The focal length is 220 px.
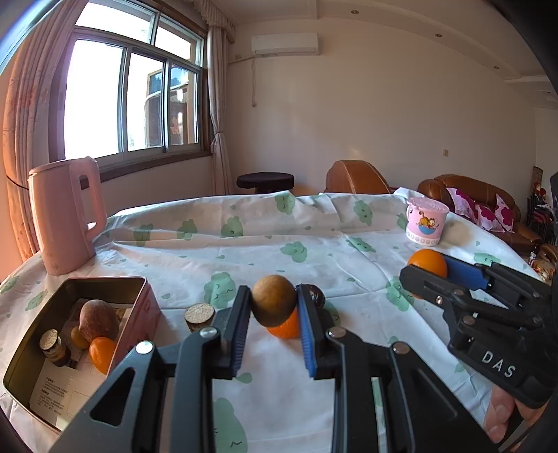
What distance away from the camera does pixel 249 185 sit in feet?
6.689

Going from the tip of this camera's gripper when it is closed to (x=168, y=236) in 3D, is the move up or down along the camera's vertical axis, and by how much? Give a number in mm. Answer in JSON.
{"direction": "up", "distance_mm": 39}

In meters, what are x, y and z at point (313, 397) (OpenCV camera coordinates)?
(0.032, 0.127, 0.134)

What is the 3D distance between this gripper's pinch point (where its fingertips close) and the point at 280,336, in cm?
7.8

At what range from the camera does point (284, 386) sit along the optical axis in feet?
0.476

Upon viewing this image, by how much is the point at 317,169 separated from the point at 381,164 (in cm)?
78.9

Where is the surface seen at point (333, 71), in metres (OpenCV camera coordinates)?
(0.706, -1.957, 1.850)

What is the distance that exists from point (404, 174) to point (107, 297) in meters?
2.820

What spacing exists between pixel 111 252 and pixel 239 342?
407 mm

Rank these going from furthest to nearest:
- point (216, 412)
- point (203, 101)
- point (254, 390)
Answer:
point (203, 101) → point (254, 390) → point (216, 412)

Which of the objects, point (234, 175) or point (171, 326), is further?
point (234, 175)

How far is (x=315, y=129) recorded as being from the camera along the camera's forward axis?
7.219 ft

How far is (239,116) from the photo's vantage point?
7.422 ft

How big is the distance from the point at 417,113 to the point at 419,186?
94.7cm

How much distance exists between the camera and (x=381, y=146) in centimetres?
211.6

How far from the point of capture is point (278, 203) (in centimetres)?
44.5

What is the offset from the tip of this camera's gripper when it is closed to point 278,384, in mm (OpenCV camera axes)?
(5, 86, 17)

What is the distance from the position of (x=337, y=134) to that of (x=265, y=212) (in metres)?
2.226

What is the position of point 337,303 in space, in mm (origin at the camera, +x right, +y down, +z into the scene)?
(78, 78, 239)

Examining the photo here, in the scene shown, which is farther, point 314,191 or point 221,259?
point 314,191

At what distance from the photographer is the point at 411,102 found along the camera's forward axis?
178.8 centimetres

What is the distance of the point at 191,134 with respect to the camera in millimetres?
1922

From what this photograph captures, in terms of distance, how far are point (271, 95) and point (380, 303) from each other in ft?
8.491

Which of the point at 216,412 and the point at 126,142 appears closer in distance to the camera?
the point at 216,412

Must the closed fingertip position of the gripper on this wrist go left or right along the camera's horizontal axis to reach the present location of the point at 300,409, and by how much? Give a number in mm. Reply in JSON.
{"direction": "right", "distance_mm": 21}

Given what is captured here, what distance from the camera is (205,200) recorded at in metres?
0.436

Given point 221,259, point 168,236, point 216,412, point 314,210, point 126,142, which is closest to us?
point 216,412
